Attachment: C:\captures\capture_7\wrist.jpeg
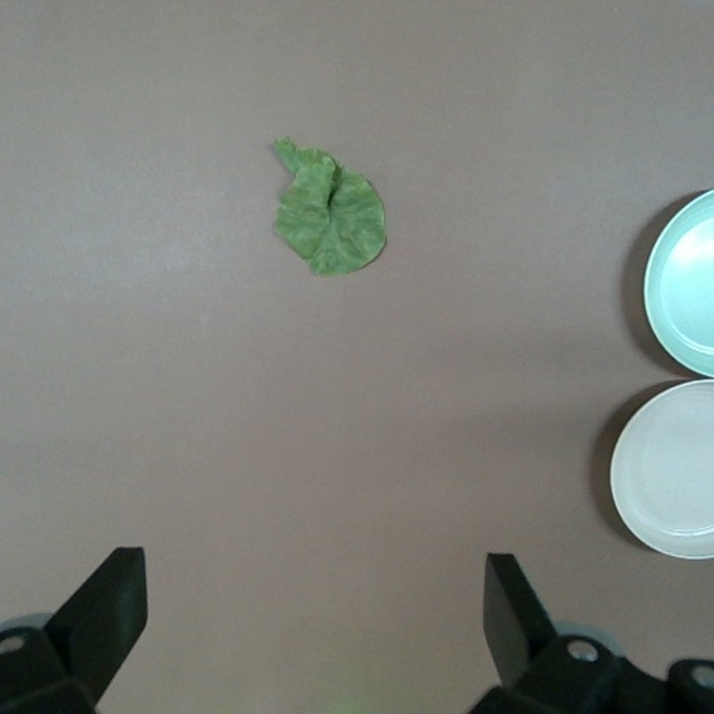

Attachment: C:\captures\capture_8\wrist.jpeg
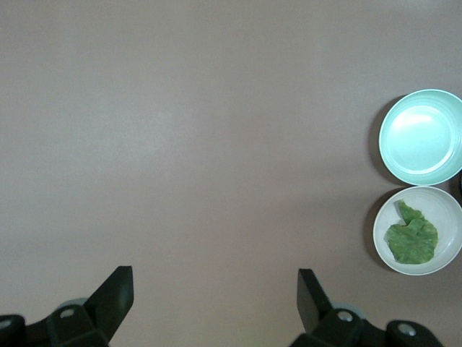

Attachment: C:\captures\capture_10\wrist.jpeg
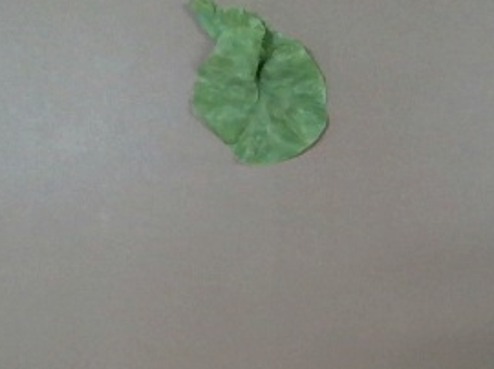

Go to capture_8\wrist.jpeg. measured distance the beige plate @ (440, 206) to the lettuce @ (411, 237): 9.1 cm
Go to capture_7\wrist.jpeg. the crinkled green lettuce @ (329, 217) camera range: 58.8 cm
